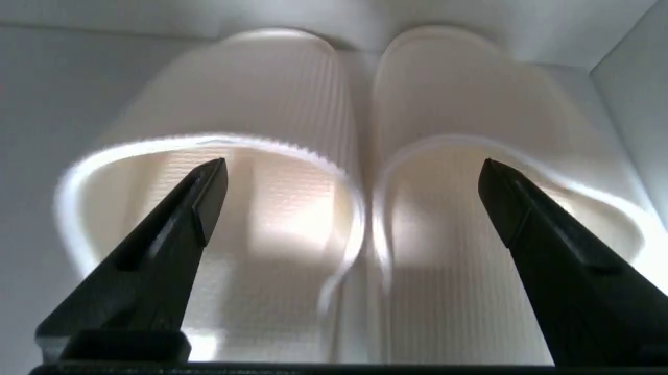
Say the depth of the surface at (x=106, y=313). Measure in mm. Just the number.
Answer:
65
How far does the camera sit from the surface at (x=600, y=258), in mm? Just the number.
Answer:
76
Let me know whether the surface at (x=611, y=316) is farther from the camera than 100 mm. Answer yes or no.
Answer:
No.
